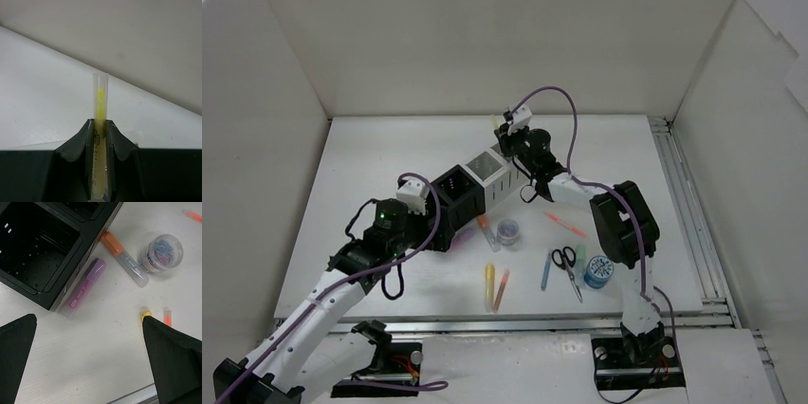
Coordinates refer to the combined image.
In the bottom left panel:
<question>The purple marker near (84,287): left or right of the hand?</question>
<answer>Left.</answer>
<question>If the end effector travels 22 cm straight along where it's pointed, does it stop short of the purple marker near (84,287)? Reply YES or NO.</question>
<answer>NO.</answer>
